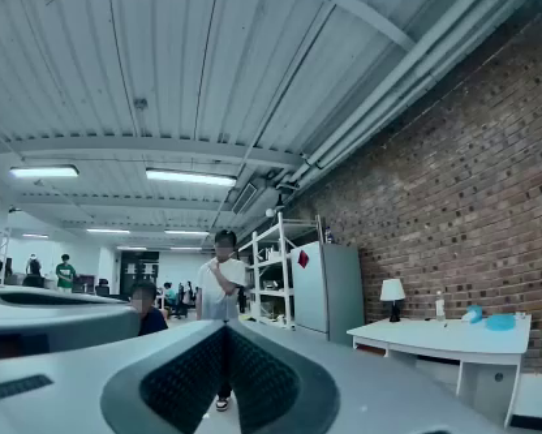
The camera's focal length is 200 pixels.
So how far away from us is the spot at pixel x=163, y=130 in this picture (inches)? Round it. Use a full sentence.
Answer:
The spot at pixel x=163, y=130 is at a depth of 79 in.
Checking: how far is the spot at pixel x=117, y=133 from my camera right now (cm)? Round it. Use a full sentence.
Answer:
The camera sees the spot at pixel x=117, y=133 at a depth of 183 cm.
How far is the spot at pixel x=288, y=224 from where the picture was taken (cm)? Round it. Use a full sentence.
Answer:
Relative to the camera, the spot at pixel x=288, y=224 sits at a depth of 252 cm.
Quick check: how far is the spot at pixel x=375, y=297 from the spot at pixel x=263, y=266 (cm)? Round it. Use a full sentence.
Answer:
The spot at pixel x=263, y=266 lies at a distance from the spot at pixel x=375, y=297 of about 167 cm.
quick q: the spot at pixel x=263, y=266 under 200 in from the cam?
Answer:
yes
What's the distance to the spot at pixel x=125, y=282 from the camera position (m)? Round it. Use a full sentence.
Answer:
The distance between the lens and the spot at pixel x=125, y=282 is 3.99 m.
